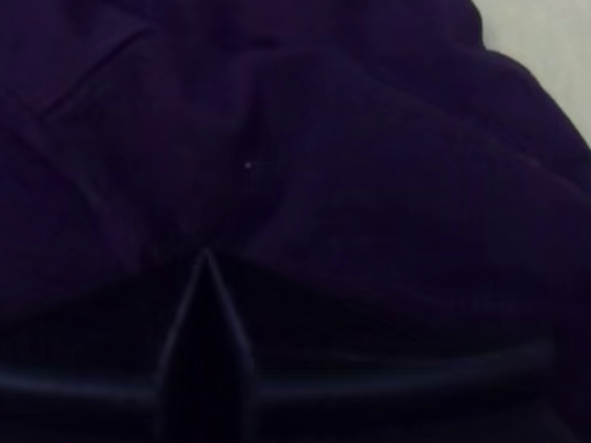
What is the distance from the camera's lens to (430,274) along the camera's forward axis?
0.405 feet

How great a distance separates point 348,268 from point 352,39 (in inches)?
2.24

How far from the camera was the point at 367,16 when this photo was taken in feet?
0.39

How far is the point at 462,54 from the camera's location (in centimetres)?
11.9

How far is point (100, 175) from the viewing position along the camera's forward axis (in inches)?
4.87

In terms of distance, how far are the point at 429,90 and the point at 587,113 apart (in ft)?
0.17

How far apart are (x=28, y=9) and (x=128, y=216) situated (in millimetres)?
69

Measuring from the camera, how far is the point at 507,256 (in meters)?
0.12

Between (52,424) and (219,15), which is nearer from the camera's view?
(52,424)

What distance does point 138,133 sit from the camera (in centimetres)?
12.1

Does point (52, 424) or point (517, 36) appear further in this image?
point (517, 36)

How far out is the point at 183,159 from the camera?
0.399 feet

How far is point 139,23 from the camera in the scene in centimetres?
12.1

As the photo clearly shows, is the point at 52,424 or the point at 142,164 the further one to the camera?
the point at 142,164

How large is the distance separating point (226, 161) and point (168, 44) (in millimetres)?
35

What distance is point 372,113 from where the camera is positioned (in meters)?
0.12

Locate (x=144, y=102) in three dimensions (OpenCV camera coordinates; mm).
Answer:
(-38, -30, 120)

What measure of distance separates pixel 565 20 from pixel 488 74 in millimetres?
38

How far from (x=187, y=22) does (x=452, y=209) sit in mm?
84

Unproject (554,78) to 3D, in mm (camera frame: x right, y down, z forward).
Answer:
(75, -36, 124)

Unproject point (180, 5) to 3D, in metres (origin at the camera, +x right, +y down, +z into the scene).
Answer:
(-0.030, -0.058, 0.122)
